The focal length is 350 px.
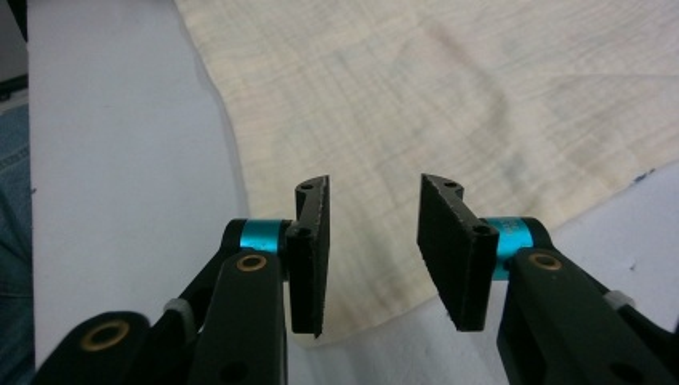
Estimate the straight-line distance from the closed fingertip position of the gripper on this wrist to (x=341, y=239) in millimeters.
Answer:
40

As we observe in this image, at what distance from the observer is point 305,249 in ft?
0.23

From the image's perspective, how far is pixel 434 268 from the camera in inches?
3.65

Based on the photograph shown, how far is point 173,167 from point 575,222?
7.41 inches

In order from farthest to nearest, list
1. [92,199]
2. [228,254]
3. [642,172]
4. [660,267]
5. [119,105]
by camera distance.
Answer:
[119,105] > [92,199] > [642,172] > [660,267] > [228,254]

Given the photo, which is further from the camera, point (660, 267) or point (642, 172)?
point (642, 172)

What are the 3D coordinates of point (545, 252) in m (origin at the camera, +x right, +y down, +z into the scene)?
(0.042, 0.012, 0.070)

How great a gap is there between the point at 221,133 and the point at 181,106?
0.119 ft

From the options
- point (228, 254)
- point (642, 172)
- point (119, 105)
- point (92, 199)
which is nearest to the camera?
point (228, 254)

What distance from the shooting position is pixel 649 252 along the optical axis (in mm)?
134

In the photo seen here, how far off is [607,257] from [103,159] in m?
0.24

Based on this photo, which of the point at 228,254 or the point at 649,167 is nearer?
the point at 228,254

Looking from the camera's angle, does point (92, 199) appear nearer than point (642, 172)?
No

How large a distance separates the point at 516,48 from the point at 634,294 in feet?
0.46

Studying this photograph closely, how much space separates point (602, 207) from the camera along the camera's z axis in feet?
0.48

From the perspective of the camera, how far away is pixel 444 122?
0.18 m

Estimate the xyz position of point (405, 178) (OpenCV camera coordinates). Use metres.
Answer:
(0.031, -0.006, 0.162)

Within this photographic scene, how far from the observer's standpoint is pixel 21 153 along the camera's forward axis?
296mm

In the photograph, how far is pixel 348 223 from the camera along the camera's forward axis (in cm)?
15.3

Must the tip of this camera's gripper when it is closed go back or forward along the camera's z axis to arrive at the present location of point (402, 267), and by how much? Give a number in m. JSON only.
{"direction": "forward", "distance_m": 0.028}

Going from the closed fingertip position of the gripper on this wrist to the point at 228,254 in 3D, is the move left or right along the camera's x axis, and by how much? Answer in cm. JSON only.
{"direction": "left", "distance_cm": 3.3}

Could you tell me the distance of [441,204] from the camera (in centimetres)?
8.9

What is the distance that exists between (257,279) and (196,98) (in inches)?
6.70

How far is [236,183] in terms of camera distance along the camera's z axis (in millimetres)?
169

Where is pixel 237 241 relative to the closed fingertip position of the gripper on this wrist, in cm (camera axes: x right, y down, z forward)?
(-3.2, 0.5, -3.3)

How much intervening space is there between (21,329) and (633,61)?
416mm

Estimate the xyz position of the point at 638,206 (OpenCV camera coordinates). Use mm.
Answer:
(125, 6, 144)
